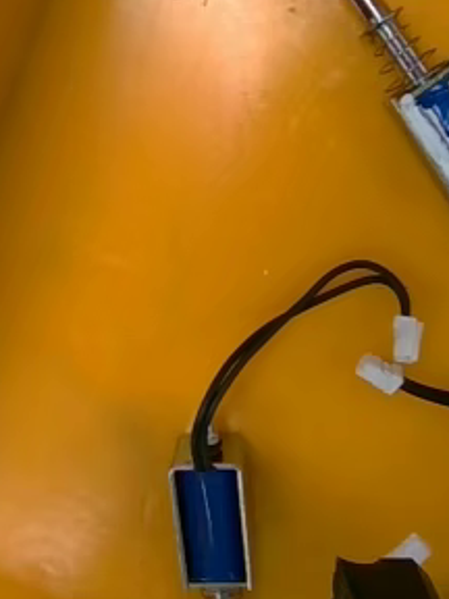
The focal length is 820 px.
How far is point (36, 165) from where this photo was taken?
0.18 metres

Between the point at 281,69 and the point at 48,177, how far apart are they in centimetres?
5.6

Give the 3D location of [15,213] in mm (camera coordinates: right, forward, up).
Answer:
(-47, 181, 19)

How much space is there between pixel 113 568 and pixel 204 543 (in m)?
0.03

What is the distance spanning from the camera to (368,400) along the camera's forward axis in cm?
18.5

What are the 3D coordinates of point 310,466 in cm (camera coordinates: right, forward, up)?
(1.9, 19.0, -3.7)

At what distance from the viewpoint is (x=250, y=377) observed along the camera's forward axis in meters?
0.19

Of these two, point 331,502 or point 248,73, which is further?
point 331,502

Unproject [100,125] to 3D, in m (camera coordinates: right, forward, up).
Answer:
(-0.027, 0.174, 0.038)

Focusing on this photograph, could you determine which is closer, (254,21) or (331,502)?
(254,21)

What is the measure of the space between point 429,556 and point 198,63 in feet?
0.39

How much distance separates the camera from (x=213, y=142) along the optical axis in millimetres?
173

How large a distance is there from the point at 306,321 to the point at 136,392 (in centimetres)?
4.2

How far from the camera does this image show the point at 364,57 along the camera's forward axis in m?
0.17

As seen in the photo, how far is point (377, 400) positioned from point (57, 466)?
7.5 centimetres

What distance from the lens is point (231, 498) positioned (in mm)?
180

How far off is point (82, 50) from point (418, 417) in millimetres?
108

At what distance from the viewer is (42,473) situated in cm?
19.7

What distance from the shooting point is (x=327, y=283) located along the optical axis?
0.586 ft

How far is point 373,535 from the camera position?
0.19 meters

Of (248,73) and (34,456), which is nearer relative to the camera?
(248,73)
